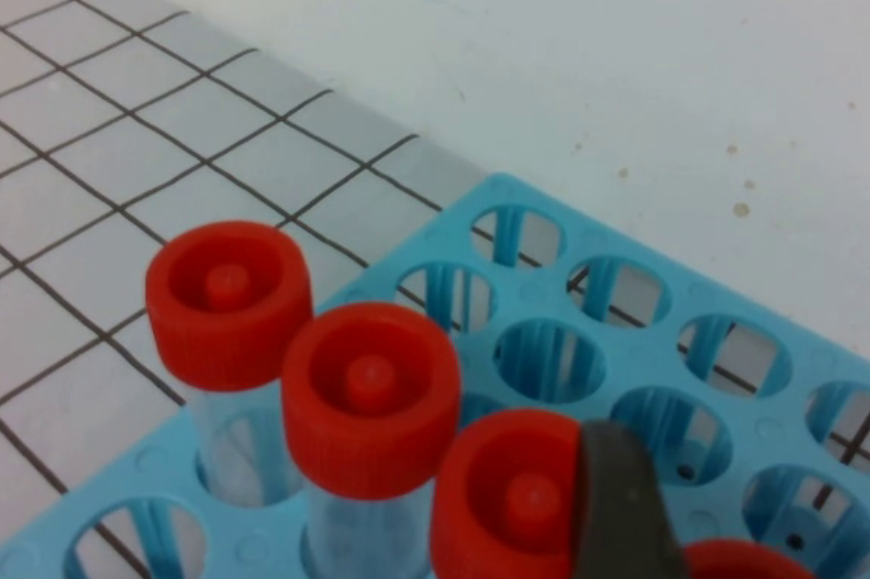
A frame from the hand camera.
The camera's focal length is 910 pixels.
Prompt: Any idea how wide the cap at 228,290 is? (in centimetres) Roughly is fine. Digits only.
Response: 3

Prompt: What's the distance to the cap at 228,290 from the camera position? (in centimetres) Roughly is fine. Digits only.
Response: 16

